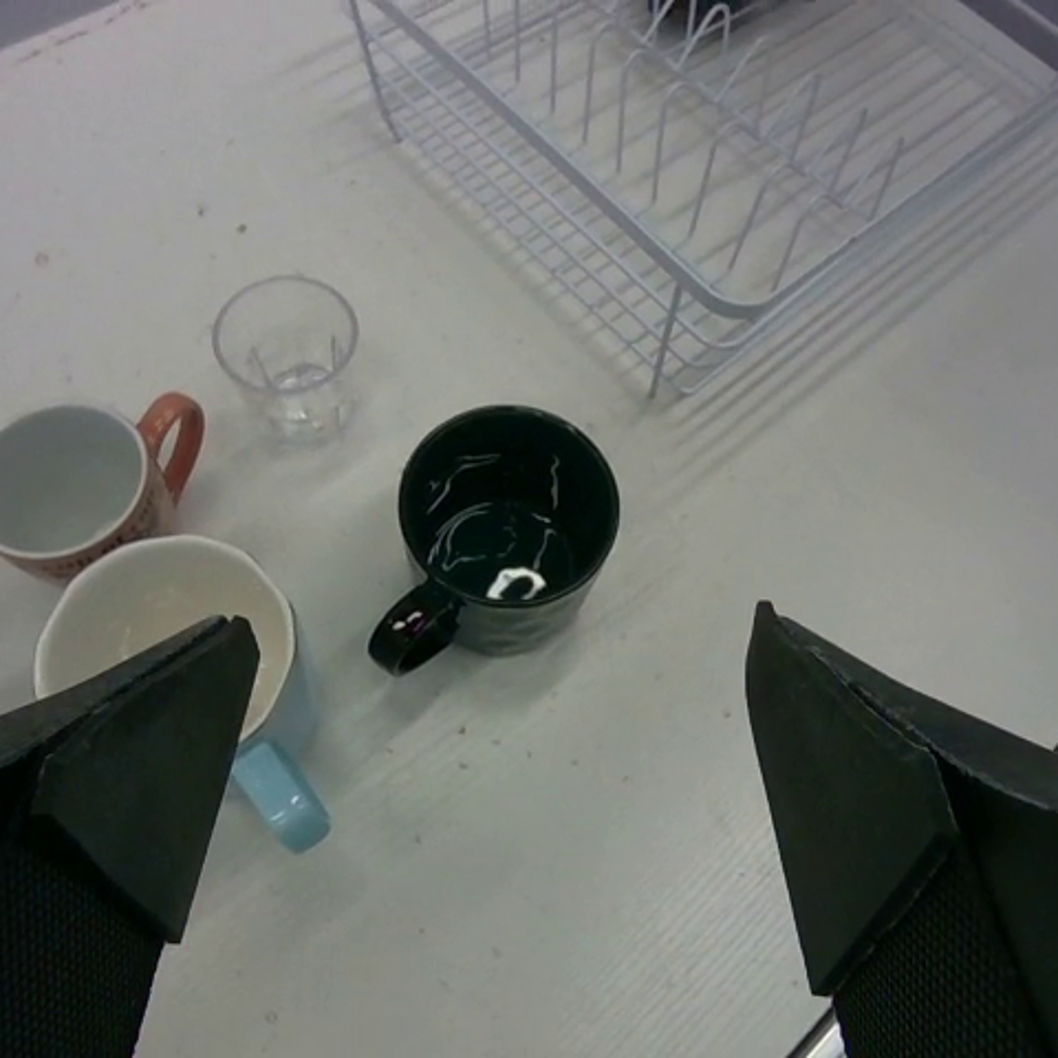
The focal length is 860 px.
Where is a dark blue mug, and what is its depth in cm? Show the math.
Position in the image: (508, 497)
Endpoints: (481, 650), (528, 408)
Size in pixels = √((528 - 481)² + (650 - 408)²) = 247 px
True size ≈ 10.8 cm
Distance = focal length × true size / size in pixels = 860 × 10.8 / 247 = 37.6 cm
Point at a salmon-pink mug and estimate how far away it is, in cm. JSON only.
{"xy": [71, 483], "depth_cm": 34.7}
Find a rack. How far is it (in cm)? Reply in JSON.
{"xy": [688, 164], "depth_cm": 53.4}
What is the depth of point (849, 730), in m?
0.105
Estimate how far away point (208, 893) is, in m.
0.354
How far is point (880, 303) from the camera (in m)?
0.509
